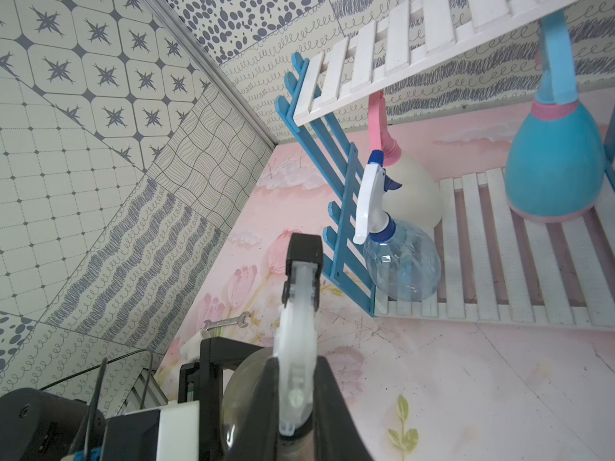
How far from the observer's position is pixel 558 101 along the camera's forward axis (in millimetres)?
220

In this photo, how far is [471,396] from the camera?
0.31m

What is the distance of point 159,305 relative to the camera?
2.221ft

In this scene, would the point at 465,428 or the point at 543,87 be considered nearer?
the point at 543,87

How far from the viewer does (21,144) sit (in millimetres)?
451

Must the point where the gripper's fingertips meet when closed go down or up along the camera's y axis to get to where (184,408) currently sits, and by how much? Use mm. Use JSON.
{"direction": "down", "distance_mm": 48}

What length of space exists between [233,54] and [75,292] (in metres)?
0.64

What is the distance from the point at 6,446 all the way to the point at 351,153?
42.0 centimetres

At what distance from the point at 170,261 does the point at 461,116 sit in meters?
0.74

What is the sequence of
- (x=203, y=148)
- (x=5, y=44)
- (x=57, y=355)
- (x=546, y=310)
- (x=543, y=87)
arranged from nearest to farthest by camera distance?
(x=543, y=87) → (x=546, y=310) → (x=5, y=44) → (x=57, y=355) → (x=203, y=148)

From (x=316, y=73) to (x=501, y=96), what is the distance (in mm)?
408

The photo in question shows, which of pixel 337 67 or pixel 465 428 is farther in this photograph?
pixel 465 428

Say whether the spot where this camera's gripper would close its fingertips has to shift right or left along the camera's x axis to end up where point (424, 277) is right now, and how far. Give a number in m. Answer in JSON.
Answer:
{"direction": "right", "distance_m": 0.144}

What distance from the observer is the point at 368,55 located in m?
0.24

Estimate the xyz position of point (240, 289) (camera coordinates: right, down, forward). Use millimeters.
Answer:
(-162, 130, 605)

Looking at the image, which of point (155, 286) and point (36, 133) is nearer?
point (36, 133)

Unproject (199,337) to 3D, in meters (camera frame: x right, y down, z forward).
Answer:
(-0.238, 0.219, 0.557)

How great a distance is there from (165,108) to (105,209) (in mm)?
275

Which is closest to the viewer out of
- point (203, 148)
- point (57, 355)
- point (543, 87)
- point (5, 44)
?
point (543, 87)

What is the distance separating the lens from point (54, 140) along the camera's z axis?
19.10 inches

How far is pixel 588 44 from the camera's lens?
0.39 metres

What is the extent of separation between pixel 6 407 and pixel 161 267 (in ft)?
1.76

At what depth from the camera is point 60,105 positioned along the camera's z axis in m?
0.49

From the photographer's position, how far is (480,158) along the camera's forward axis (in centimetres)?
44.2

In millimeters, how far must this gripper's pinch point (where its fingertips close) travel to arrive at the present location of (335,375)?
342

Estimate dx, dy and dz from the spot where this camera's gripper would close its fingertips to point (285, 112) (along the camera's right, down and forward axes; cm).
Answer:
(-1.9, -16.3, 16.9)

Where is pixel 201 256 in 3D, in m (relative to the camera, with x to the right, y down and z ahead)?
(-0.317, 0.072, 0.751)
